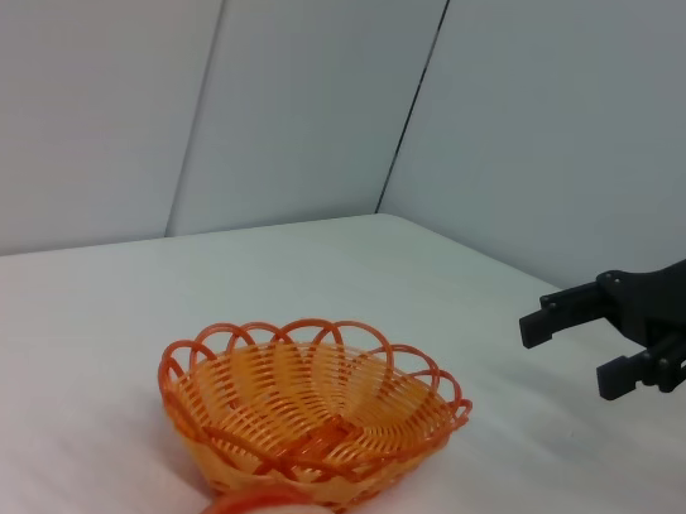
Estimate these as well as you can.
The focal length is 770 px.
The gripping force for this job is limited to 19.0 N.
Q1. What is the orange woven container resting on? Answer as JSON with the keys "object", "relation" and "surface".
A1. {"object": "orange woven container", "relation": "on", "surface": "white tabletop"}

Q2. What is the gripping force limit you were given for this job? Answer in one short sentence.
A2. The gripping force limit is 19.0 N.

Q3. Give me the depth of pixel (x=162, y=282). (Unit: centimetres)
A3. The distance from the camera to pixel (x=162, y=282) is 52.9 cm.

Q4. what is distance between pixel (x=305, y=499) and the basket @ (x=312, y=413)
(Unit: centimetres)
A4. The distance separating pixel (x=305, y=499) and the basket @ (x=312, y=413) is roughly 12.3 cm.

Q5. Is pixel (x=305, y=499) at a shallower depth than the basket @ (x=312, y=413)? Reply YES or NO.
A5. YES

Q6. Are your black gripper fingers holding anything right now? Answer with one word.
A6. No

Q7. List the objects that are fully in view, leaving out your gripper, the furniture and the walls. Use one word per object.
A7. Basket

